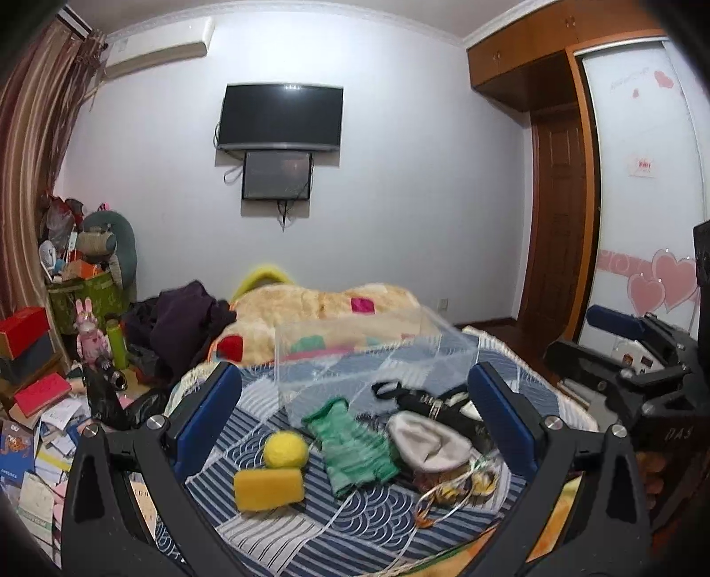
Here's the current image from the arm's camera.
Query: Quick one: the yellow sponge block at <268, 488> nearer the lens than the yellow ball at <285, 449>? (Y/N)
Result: Y
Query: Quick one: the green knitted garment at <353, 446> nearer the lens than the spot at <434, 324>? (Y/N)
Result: Y
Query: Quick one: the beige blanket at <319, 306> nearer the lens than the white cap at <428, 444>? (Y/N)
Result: N
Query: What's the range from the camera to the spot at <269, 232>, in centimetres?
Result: About 156.5 cm
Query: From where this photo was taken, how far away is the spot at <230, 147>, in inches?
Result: About 51.2 in
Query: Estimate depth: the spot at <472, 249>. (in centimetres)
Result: About 201.1 cm
